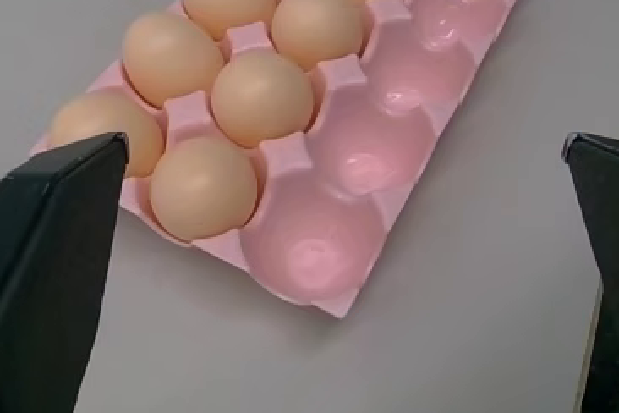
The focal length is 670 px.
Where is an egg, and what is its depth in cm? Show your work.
Pixel: (169, 58)
Edge pixels: (126, 69), (211, 40)
Span in pixels = √((211 − 126)² + (69 − 40)²) = 90 px
True span ≈ 3.6 cm
Distance from the camera = focal length × true span ÷ span in pixels = 670 × 3.6 ÷ 90 = 26.8 cm
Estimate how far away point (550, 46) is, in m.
0.33
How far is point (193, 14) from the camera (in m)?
0.29
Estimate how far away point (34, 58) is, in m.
0.32
